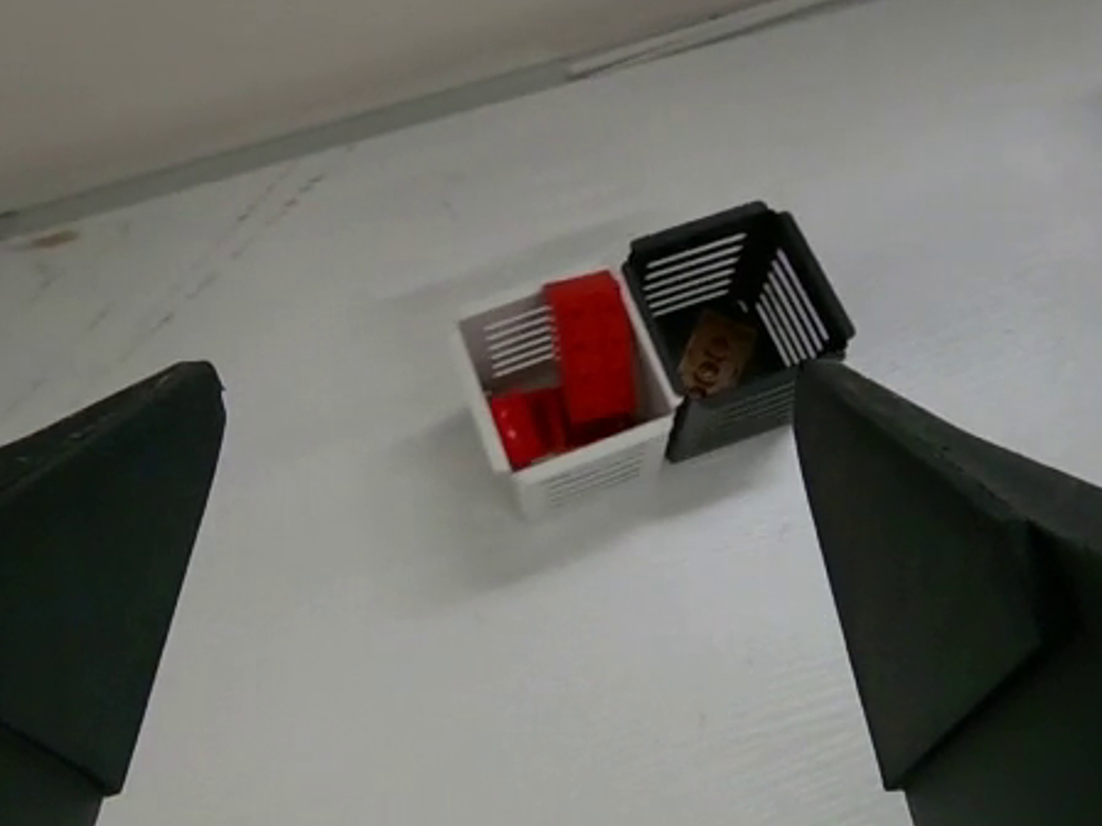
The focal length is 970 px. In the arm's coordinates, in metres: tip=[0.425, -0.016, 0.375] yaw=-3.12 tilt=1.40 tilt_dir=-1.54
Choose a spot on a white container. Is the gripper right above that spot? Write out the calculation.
White container: at (507, 333)
Where the gripper would land: (562, 668)
Offset right in the image ≈ -0.022 m
Offset up in the image ≈ 0.143 m
Image right, in the arm's axes = (cos(yaw), sin(yaw)) = (cos(-3.12), sin(-3.12)) = (-1.000, -0.022)
Image up, in the arm's axes = (-sin(yaw), cos(yaw)) = (0.022, -1.000)
Move = offset right × image right + offset up × image up = -0.022 × (-1.000, -0.022) + 0.143 × (0.022, -1.000) = (0.025, -0.143) m
Target = tip + move = (0.425, -0.016) + (0.025, -0.143) = (0.450, -0.159) m
Length of the move = √(0.025² + (-0.143)²) = 0.145 m
Lined up (within 0.02 m)? 0.145 ≥ 0.02, so no
